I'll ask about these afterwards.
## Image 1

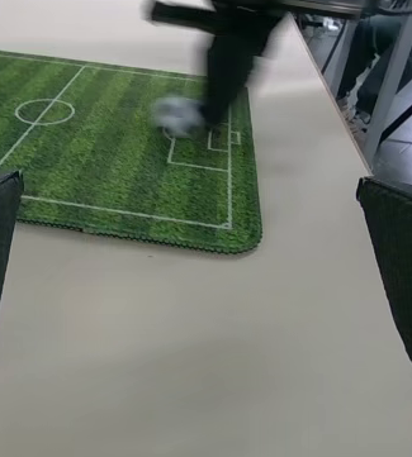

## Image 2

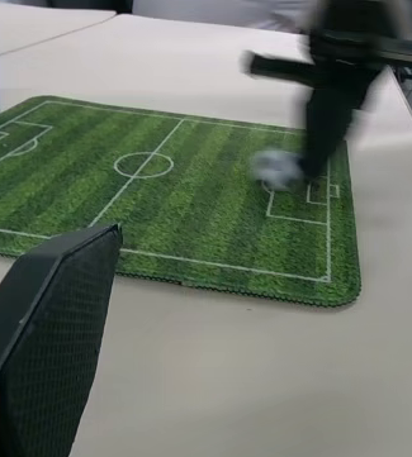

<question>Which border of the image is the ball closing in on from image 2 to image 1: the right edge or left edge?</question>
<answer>left edge</answer>
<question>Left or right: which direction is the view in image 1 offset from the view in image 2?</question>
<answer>right</answer>
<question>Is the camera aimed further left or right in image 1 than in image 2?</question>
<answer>right</answer>
